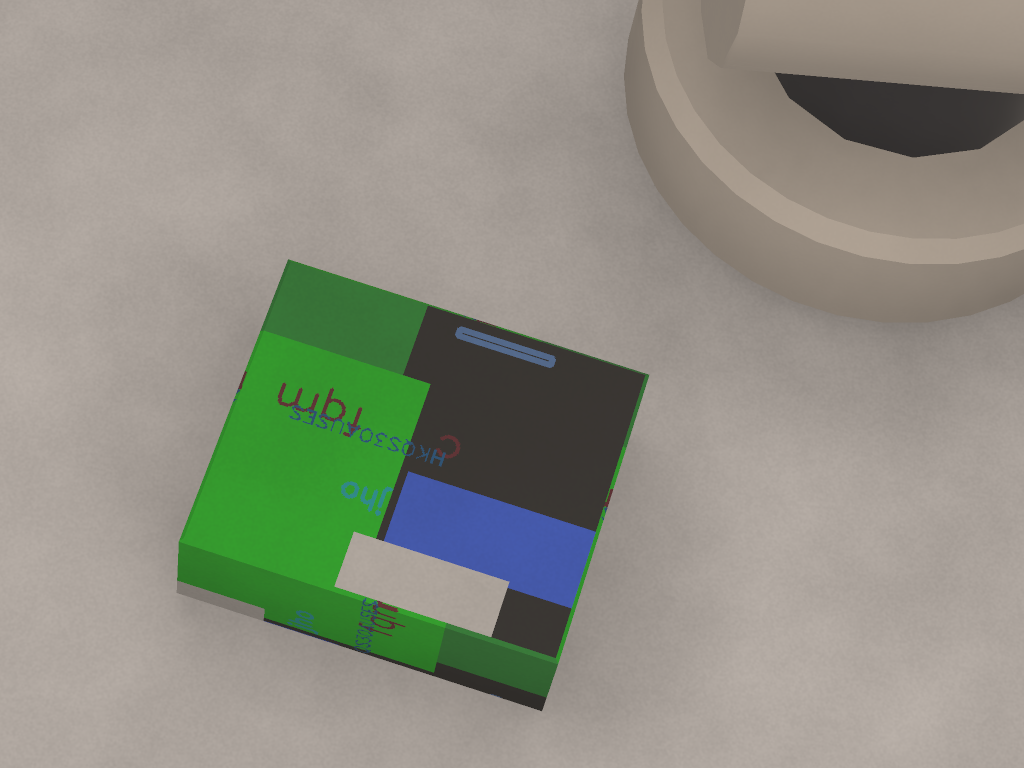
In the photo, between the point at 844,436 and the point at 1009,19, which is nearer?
the point at 1009,19

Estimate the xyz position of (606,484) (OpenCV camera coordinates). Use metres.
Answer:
(0.019, 0.021, 0.635)

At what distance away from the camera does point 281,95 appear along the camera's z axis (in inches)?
27.59

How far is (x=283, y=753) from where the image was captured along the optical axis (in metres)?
0.631

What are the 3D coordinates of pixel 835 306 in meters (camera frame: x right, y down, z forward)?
(0.071, -0.017, 0.684)

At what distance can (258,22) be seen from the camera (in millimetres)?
709

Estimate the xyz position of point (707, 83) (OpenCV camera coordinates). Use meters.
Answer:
(0.043, -0.065, 0.673)

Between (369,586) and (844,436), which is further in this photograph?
(844,436)

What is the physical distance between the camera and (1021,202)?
66.9 centimetres

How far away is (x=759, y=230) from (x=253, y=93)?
0.395ft

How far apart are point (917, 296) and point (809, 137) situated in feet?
0.140

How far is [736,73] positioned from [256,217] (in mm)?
111

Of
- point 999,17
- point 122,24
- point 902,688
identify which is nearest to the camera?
point 999,17

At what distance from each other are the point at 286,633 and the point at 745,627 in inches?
3.82

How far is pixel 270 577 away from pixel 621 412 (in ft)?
0.267

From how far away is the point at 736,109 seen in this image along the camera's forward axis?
67.1 centimetres

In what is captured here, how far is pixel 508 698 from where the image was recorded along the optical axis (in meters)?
0.640

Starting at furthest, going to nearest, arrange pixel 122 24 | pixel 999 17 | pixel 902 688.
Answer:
pixel 122 24, pixel 902 688, pixel 999 17

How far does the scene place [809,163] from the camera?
2.189 feet

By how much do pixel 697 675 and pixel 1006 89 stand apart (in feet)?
0.450

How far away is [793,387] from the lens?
2.238 ft

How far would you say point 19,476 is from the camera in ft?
2.138

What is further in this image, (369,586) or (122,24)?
(122,24)
